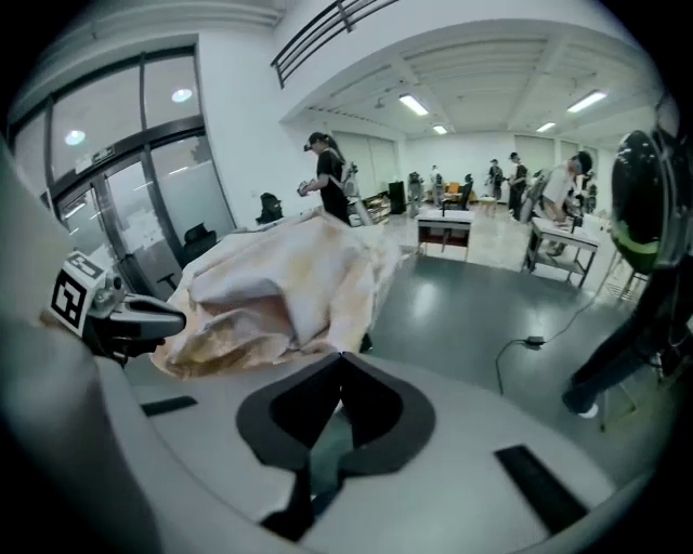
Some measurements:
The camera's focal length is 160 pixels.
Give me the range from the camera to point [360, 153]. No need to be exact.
4.2 m
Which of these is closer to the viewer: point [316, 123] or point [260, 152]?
point [260, 152]
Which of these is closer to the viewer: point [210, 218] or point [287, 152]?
point [210, 218]
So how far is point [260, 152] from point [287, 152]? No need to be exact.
0.5 m
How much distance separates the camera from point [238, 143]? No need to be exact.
1.9 m
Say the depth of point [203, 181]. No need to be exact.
1.9 m
